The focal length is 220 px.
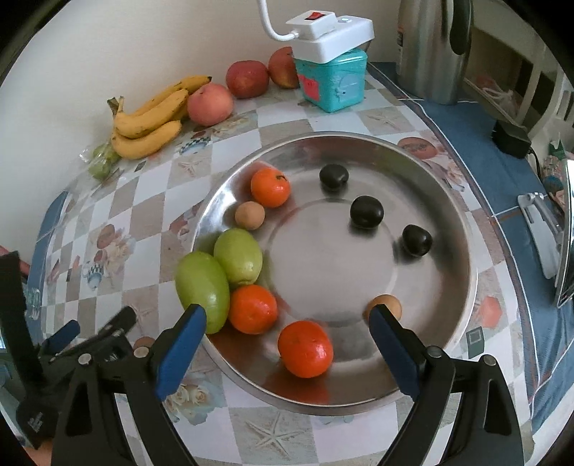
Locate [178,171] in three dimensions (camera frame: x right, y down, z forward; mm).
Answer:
(-143, -101, 257)

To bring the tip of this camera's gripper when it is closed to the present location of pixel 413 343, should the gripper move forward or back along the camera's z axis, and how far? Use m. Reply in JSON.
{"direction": "back", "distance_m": 0.058}

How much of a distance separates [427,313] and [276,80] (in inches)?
14.70

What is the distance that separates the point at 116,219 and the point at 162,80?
28.9 centimetres

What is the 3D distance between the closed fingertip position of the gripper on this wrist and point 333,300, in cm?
4.9

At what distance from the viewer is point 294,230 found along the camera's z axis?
0.192 meters

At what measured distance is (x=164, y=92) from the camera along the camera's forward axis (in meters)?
0.267

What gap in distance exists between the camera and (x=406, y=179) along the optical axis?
17.3 cm

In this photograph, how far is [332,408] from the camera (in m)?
0.105

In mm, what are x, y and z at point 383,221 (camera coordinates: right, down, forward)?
(85, -22, 179)

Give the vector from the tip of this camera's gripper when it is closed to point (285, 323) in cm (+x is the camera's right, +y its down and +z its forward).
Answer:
(-0.2, 2.3, 3.4)

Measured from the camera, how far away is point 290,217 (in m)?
0.198

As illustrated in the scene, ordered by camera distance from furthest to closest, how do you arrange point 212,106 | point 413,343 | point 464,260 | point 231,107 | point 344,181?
point 231,107, point 212,106, point 344,181, point 464,260, point 413,343

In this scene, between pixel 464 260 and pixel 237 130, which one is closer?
pixel 464 260

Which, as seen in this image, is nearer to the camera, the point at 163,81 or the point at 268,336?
the point at 268,336

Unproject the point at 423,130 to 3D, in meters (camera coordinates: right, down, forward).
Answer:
(0.175, -0.148, 0.212)

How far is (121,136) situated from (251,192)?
0.319m

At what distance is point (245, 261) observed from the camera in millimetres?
156

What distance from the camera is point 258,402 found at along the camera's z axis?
0.140m

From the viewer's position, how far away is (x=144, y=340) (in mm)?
177

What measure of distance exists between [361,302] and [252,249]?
91 mm

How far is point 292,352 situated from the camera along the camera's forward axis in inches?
4.73

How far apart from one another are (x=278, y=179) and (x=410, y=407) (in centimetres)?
21.8

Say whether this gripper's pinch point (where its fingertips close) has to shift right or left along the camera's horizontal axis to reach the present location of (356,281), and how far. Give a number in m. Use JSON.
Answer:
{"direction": "right", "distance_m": 0.054}

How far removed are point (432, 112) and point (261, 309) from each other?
345mm

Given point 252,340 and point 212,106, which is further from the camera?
point 212,106

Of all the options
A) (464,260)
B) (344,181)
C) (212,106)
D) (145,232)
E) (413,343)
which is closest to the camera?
(413,343)
